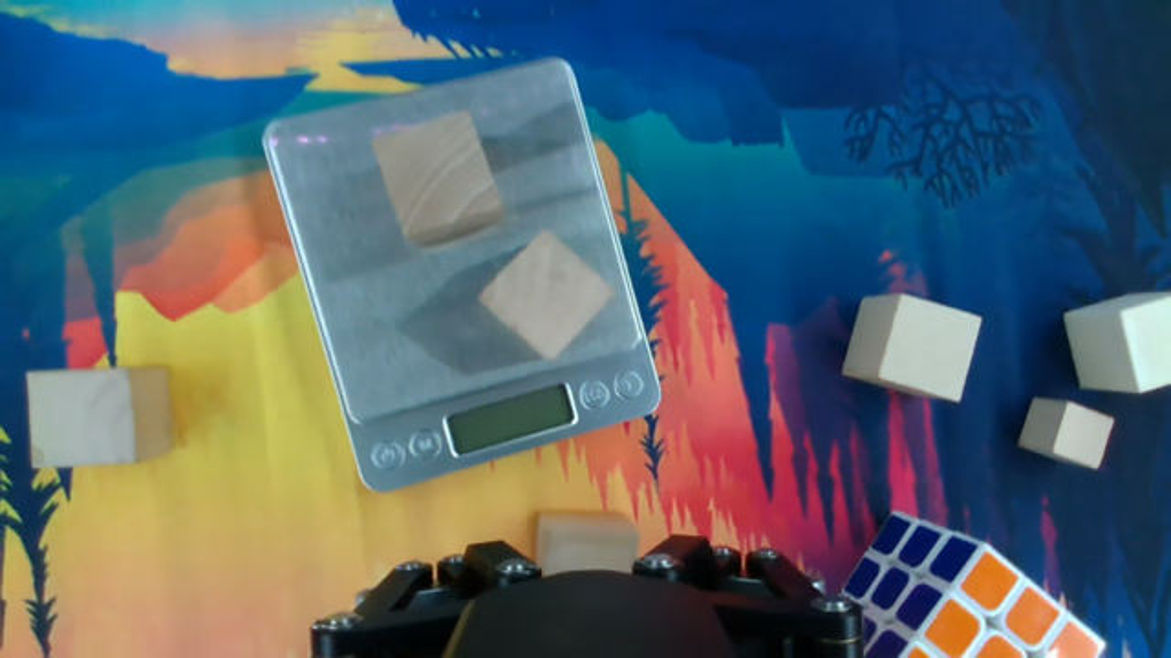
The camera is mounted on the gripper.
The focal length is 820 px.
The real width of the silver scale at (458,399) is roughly 10.2 cm.
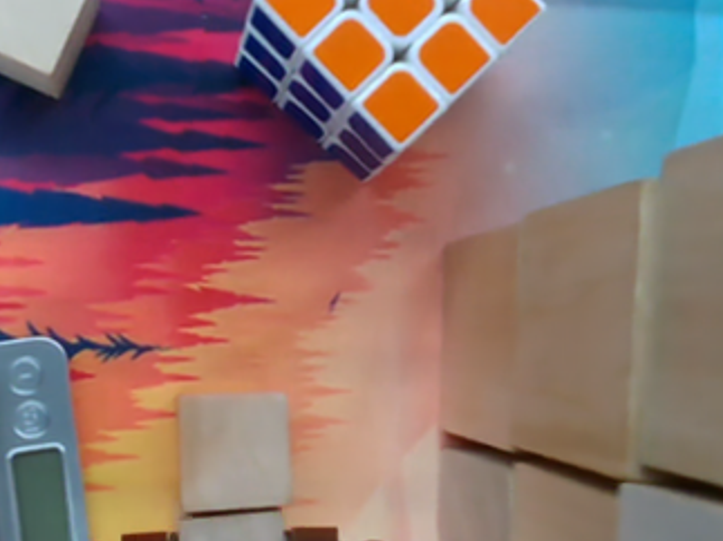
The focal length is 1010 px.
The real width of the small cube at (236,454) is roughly 2.9 cm.
